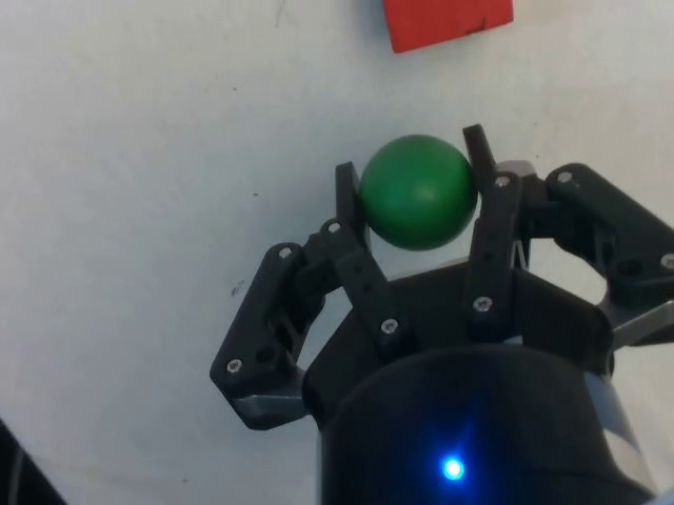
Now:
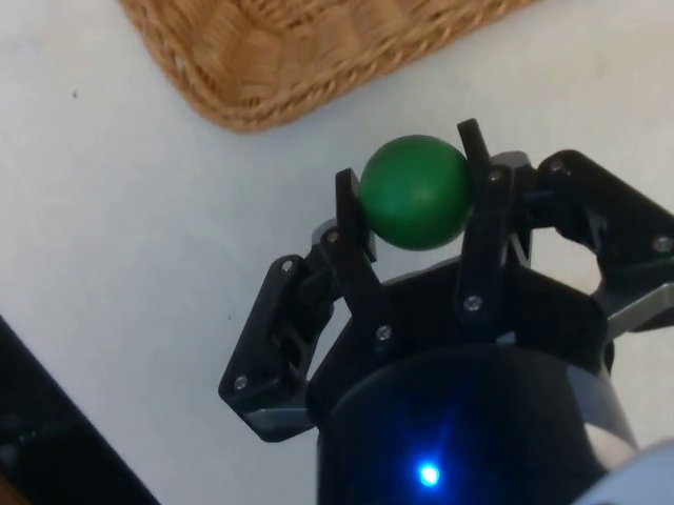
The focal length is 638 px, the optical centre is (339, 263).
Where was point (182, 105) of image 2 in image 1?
out of view
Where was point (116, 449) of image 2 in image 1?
out of view
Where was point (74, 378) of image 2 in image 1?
out of view
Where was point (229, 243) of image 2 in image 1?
out of view
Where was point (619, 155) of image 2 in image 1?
out of view
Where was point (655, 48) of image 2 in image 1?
out of view
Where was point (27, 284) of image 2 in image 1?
out of view
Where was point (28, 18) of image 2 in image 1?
out of view
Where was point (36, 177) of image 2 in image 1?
out of view
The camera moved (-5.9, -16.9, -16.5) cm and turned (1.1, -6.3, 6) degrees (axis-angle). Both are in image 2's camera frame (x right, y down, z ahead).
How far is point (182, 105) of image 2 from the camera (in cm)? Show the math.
In image 1: out of view, so can't triangulate
Estimated depth: about 39.0 cm
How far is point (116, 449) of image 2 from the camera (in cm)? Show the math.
In image 1: out of view, so can't triangulate
Estimated depth: about 59.2 cm
